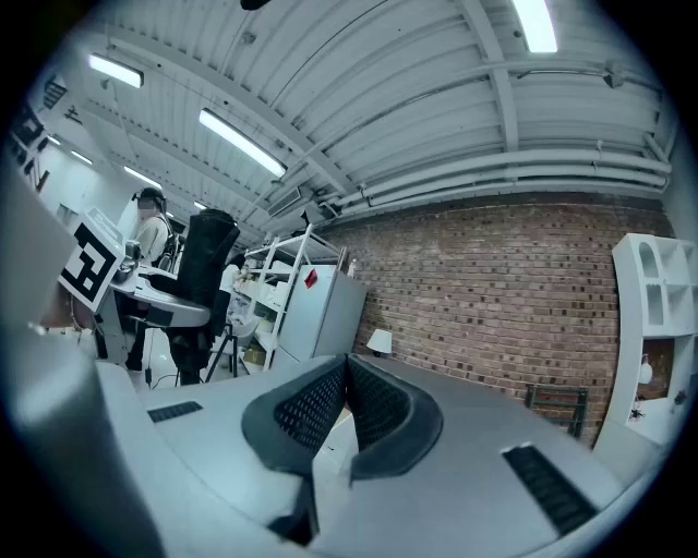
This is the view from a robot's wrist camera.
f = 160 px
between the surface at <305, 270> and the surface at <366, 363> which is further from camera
the surface at <305, 270>
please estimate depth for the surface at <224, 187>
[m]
about 2.77 m
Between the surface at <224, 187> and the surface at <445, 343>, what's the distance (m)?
about 4.50 m
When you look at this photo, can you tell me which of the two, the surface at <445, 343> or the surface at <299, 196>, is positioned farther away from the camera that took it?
the surface at <299, 196>
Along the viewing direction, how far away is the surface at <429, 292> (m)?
about 1.33 m
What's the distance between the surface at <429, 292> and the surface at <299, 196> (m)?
about 2.09 m
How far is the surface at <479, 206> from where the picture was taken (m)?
about 1.23 m
